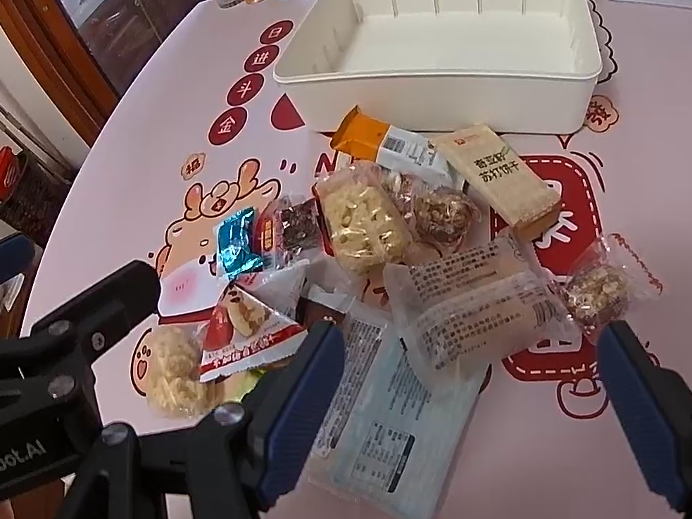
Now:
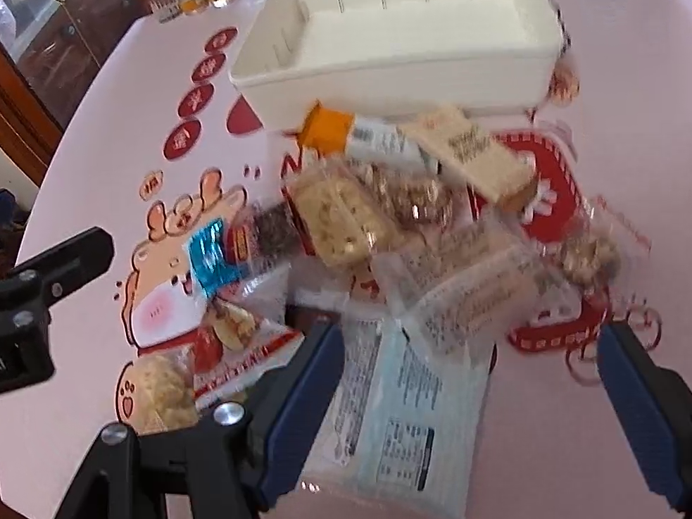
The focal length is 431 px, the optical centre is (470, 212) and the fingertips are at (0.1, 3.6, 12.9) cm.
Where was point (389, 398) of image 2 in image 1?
[377, 402]
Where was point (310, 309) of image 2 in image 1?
[320, 306]
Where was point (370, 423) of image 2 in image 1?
[354, 421]
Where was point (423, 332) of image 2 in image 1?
[419, 344]
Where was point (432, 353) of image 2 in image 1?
[425, 366]
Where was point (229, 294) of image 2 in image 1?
[246, 282]
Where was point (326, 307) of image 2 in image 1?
[334, 307]
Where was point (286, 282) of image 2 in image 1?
[302, 277]
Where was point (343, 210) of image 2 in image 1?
[364, 216]
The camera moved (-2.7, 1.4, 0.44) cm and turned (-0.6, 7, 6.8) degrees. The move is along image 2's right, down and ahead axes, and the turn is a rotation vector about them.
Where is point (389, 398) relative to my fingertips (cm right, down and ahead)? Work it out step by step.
Same point in image 1: (377, 402)
Lens distortion: large, but it has little effect on this depth
Without the rotation = (377, 402) rotated by (0.6, -7, -6.8) degrees = (345, 416)
Disparity in x = 345 - 389 = -44 px
Pixels from centre = 345 - 470 = -125 px
Depth = (focal length * move right - pixels from centre * move ahead) / disparity = (431 * (-2.7) - (-125) * 0.44) / (-44) = (-1163.7 - (-55)) / (-44) = -1108.7 / (-44) = 25.2 cm
Right of the camera: about -5.1 cm
Down from the camera: about 11.9 cm
From the fingertips = (right, down, depth) - fingertips = (-5.1, 11.9, 25.2) - (0.1, 3.6, 12.9) = (-5.2, 8.3, 12.3) cm
Is that point where the fingertips would close? no
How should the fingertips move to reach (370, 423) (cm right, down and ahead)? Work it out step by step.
Same point in image 1: (354, 421)
Lens distortion: large, but it has little effect on this depth
Without the rotation = (354, 421) rotated by (0.6, -7, -6.8) degrees = (323, 439)
Disparity in x = 323 - 370 = -47 px
Pixels from centre = 323 - 470 = -147 px
Depth = (focal length * move right - pixels from centre * move ahead) / disparity = (431 * (-2.7) - (-147) * 0.44) / (-47) = (-1163.7 - (-64.68)) / (-47) = -1099.02 / (-47) = 23.4 cm
Right of the camera: about -6.1 cm
Down from the camera: about 12.8 cm
From the fingertips = (right, down, depth) - fingertips = (-6.1, 12.8, 23.4) - (0.1, 3.6, 12.9) = (-6.2, 9.2, 10.5) cm
Is that point where the fingertips would close? no
